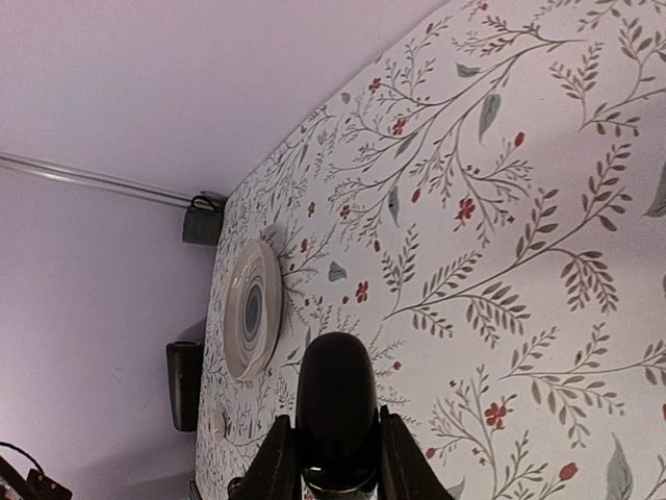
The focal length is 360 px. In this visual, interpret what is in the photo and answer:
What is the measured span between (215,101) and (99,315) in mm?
604

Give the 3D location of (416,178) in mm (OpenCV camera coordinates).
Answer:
(57, -48, 240)

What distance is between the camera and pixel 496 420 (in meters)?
0.147

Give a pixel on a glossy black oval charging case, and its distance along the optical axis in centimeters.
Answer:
(335, 406), 8.4 centimeters

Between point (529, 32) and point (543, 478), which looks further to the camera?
point (529, 32)

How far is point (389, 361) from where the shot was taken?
226 mm

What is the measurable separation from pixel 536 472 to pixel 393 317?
0.135 m

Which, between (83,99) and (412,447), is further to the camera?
(83,99)

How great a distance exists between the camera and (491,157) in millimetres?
184

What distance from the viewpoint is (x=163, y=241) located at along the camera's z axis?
0.818 metres

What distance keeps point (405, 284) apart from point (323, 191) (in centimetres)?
16.9

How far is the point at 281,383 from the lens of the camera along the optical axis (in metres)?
0.364

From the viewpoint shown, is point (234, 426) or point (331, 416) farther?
point (234, 426)

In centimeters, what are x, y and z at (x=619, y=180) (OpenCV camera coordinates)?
(12.2, -2.9, 11.6)

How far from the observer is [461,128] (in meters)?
0.208

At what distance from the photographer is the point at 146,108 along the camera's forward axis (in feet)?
1.498

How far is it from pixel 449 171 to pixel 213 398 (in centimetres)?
60.5

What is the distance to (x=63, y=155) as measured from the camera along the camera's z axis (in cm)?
62.3
